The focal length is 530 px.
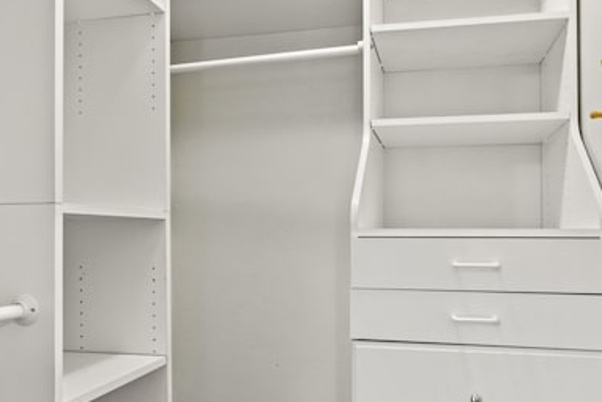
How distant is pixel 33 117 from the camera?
3.42 ft

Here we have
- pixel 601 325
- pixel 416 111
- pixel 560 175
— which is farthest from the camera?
pixel 416 111

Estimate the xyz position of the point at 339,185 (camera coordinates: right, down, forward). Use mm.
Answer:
(149, -55, 1983)

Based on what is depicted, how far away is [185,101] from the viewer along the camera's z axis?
2.20 meters

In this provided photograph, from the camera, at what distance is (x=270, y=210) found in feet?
6.75

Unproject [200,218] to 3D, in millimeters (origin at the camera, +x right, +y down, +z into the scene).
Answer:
(-392, 75, 2140)

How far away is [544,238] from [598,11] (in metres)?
0.60

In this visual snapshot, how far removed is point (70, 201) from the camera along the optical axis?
1.49 meters

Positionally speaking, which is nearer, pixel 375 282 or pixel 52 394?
pixel 52 394

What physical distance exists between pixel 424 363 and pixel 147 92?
1.01m

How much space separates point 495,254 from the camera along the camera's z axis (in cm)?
127

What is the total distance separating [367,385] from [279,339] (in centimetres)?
71

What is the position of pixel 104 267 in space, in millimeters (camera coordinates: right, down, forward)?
(-524, 183, 1460)

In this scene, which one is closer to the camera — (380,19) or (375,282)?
(375,282)

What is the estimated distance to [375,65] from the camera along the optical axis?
1702mm

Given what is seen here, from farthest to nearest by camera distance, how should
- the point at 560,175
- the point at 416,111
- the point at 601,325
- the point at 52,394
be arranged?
the point at 416,111, the point at 560,175, the point at 601,325, the point at 52,394

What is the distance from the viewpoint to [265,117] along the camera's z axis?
6.87 ft

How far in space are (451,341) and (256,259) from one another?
0.96 m

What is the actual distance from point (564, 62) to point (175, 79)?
1.45m

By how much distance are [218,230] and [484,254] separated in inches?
45.0

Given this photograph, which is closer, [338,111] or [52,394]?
[52,394]

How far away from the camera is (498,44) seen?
1.64 m

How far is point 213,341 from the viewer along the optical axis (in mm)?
2082
